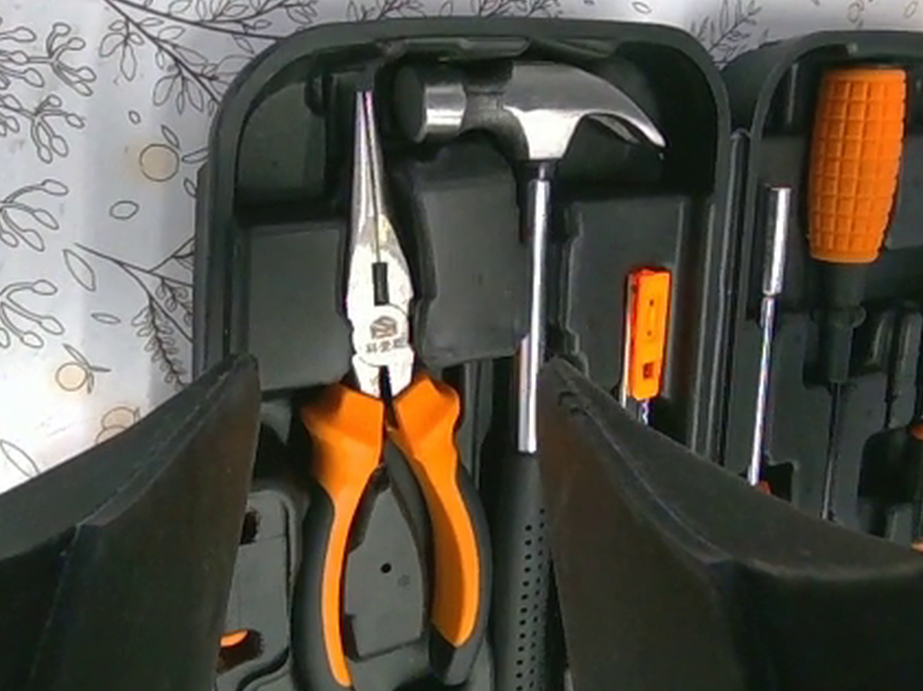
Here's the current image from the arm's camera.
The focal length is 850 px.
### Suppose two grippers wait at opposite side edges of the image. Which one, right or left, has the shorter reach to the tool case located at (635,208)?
right

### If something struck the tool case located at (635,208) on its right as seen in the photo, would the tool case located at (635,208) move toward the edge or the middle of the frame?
the middle

